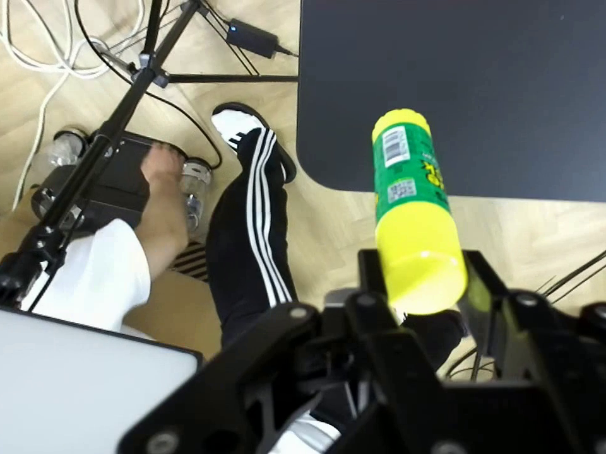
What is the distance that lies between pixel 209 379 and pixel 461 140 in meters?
0.434

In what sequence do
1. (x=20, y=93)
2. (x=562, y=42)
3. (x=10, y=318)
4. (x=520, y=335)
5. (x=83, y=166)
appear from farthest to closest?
1. (x=20, y=93)
2. (x=83, y=166)
3. (x=562, y=42)
4. (x=10, y=318)
5. (x=520, y=335)

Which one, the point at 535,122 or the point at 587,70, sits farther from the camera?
the point at 535,122

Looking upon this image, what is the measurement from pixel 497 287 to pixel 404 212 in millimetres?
43

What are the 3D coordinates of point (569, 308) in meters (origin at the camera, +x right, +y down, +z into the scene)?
(1.099, 0.336, 1.834)

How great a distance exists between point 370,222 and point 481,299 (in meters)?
1.403

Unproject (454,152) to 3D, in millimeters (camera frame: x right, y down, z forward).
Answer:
(161, -79, 481)

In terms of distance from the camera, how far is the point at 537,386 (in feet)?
0.290

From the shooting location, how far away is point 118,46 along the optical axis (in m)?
1.166

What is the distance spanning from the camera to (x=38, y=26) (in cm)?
115.2

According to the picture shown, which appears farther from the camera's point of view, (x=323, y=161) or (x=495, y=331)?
(x=323, y=161)

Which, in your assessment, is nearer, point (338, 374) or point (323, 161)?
point (338, 374)

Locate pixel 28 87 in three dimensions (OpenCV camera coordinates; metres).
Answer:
(-0.701, -0.358, 1.253)

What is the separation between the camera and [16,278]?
42.9 centimetres

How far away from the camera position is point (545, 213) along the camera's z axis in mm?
1507

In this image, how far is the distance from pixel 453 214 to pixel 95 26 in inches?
44.90

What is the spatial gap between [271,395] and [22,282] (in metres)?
0.406

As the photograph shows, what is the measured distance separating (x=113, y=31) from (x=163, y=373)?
3.343 feet

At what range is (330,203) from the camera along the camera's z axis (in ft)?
4.853

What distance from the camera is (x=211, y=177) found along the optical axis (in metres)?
1.386

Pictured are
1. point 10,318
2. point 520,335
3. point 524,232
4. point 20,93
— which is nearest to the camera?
point 520,335

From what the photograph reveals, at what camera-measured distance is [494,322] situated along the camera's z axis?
0.130m

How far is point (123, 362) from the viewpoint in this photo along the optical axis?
15.10 inches
